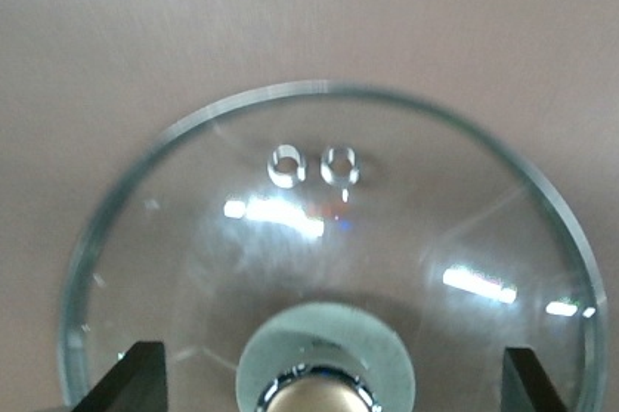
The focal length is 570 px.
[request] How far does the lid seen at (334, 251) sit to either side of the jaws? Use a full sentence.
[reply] Lining my fingers up with the lid seen at (334, 251) takes a sideways move of 0.006 m to the left.
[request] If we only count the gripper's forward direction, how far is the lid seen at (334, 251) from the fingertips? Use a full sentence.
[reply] The lid seen at (334, 251) lies ahead of the gripper tips, along the gripper axis, by 0.089 m.
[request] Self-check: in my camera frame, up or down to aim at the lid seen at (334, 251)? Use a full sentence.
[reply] Seen from the hand camera, aiming at the lid seen at (334, 251) calls for a shift up.
